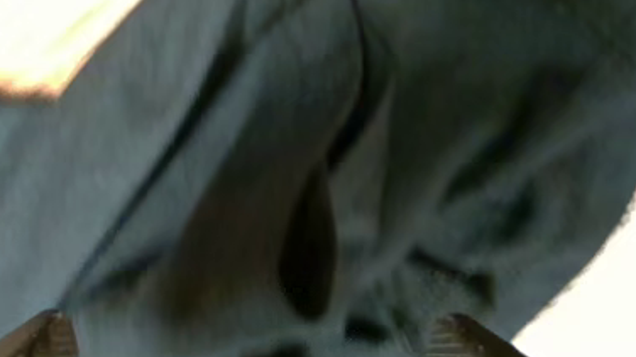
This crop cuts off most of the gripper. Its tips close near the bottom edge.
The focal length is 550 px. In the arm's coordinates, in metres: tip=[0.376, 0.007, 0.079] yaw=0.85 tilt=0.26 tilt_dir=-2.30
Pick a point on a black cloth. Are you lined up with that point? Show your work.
Black cloth: at (332, 159)
Going straight down, the gripper lands at: (316, 162)
Offset right in the picture ≈ 0.005 m
Offset up in the picture ≈ 0.000 m
Picture right, in the arm's axes = (cos(yaw), sin(yaw)) = (cos(0.85), sin(0.85)) = (0.660, 0.751)
Picture up, in the arm's axes = (-sin(yaw), cos(yaw)) = (-0.751, 0.660)
Move = offset right × picture right + offset up × picture up = 0.005 × (0.660, 0.751) + 0.000 × (-0.751, 0.660) = (0.003, 0.004) m
Target = tip + move = (0.376, 0.007) + (0.003, 0.004) = (0.379, 0.011) m
Length of the move = √(0.003² + 0.004²) = 0.005 m
Lined up (within 0.02 m)? 0.005 < 0.02, so yes
